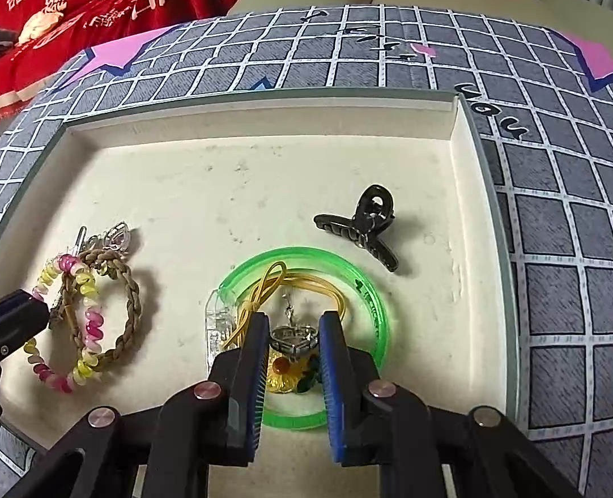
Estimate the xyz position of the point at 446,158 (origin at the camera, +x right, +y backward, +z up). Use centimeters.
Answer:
(8.2, -18.6, 5.2)

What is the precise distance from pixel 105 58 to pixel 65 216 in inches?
11.51

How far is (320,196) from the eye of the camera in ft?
0.598

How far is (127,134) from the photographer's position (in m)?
0.221

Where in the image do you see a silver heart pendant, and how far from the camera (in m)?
(295, 339), 0.135 m

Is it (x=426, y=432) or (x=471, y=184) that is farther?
(x=471, y=184)

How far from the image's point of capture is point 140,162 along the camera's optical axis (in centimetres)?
21.8

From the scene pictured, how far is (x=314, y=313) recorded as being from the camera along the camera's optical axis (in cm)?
14.9

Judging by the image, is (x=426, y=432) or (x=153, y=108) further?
(x=153, y=108)

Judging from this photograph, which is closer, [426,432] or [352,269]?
[426,432]

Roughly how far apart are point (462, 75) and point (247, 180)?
18.7 centimetres

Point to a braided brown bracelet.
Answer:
(131, 303)

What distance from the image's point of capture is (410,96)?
173 mm

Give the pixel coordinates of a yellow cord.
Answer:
(302,282)

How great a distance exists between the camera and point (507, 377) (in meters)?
0.099

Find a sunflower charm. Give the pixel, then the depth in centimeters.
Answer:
[284, 374], 13.0 centimeters

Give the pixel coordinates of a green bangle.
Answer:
(374, 298)

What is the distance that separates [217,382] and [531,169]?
0.203 meters

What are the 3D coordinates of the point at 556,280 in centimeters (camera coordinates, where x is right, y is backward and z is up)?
(12.6, -14.2, -1.7)

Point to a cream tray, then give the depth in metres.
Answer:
(465, 190), 0.164 metres

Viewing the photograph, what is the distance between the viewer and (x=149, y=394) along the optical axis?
138 mm

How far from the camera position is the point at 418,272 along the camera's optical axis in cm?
15.5

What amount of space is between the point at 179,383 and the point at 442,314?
0.393ft
